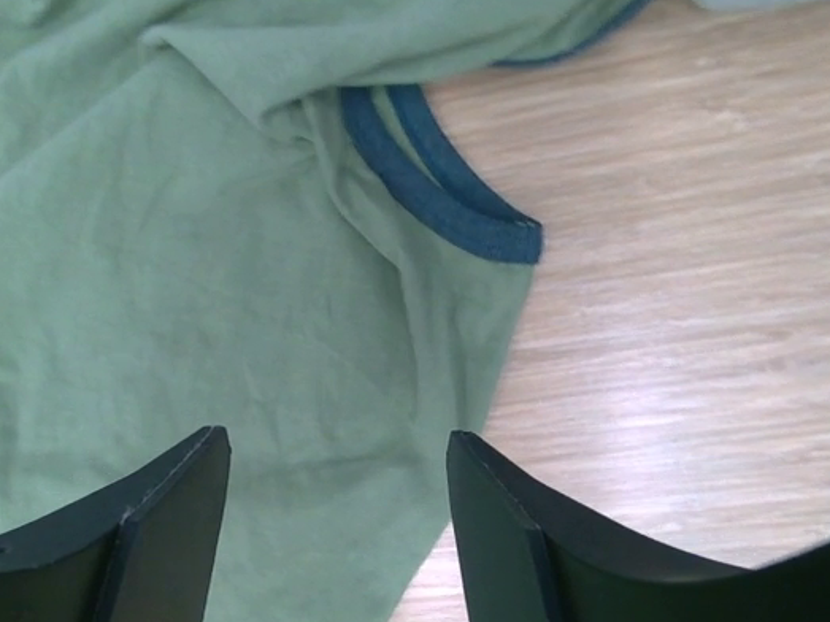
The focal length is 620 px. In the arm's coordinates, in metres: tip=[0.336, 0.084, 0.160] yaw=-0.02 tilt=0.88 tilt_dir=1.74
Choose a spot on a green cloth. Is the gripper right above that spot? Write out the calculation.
Green cloth: at (118, 235)
Where the gripper would land: (408, 404)
Error right in the image ≈ -0.146 m
Error up in the image ≈ 0.083 m
Image right, in the arm's axes = (cos(yaw), sin(yaw)) = (cos(-0.02), sin(-0.02)) = (1.000, -0.020)
Image up, in the arm's axes = (-sin(yaw), cos(yaw)) = (0.020, 1.000)
Move = error right × image right + error up × image up = -0.146 × (1.000, -0.020) + 0.083 × (0.020, 1.000) = (-0.144, 0.086) m
New position = tip + move = (0.336, 0.084) + (-0.144, 0.086) = (0.192, 0.170) m
Length of the move = √((-0.144)² + 0.086²) = 0.168 m
Lined up (within 0.02 m)? 0.168 ≥ 0.02, so no
